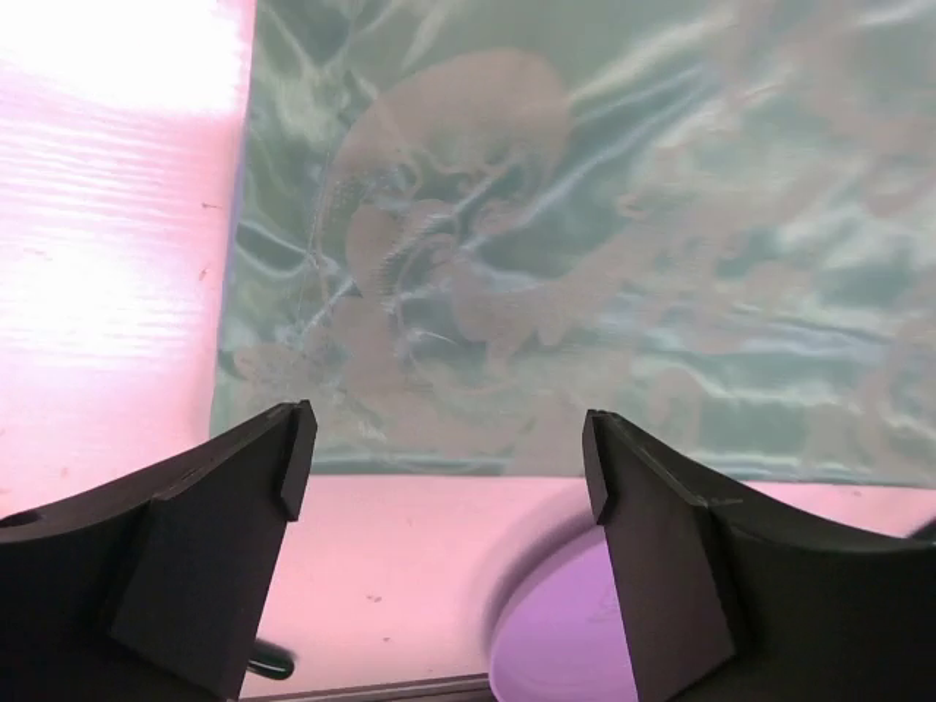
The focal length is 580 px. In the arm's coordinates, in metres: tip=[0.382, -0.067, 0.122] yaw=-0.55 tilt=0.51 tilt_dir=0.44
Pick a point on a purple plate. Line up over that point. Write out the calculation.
Purple plate: pixel (560, 647)
Going straight down, the gripper lands at: (382, 289)
Offset right in the image ≈ 0.109 m
Offset up in the image ≈ -0.278 m
Image right, in the arm's axes = (cos(yaw), sin(yaw)) = (cos(-0.55), sin(-0.55)) = (0.853, -0.523)
Image up, in the arm's axes = (-sin(yaw), cos(yaw)) = (0.523, 0.853)
Move = offset right · image right + offset up · image up = 0.109 · (0.853, -0.523) + (-0.278) · (0.523, 0.853) = (-0.052, -0.294) m
Target = tip + move = (0.382, -0.067) + (-0.052, -0.294) = (0.330, -0.361) m
Length of the move = √((-0.052)² + (-0.294)²) = 0.299 m
Lined up before moving (within 0.02 m)? 0.299 ≥ 0.02, so no
